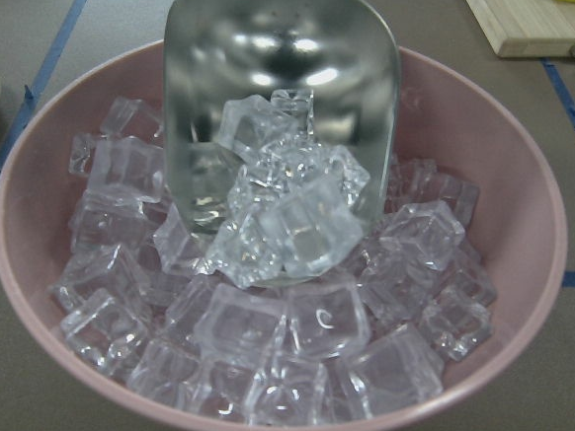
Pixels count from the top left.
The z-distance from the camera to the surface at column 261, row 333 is 166mm.
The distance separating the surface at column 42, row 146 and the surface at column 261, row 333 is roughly 114mm.
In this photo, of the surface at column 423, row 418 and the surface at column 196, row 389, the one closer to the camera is the surface at column 423, row 418.
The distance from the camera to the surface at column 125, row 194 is 199mm.
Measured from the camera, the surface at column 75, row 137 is 196mm away.
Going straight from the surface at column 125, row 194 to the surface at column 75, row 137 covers 32mm.
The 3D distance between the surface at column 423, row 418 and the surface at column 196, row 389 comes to 75mm.
